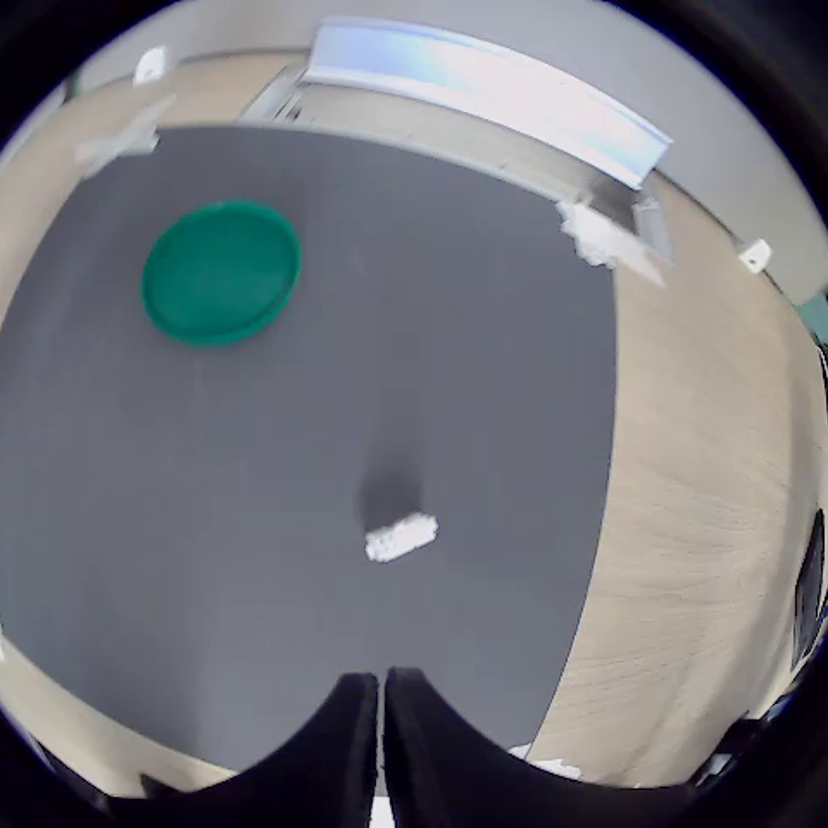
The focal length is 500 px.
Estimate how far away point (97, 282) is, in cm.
20.5
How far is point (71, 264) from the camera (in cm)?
20.2
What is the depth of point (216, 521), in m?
0.199
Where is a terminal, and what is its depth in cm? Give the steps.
Position in the image: (402, 537)
Edges: (365, 553), (437, 522)
Size in the image = √((437 - 365)² + (553 - 522)²) = 78 px
Physical size ≈ 3.5 cm
Depth = focal length · physical size / size in the image = 500 · 3.5 / 78 = 22.4 cm
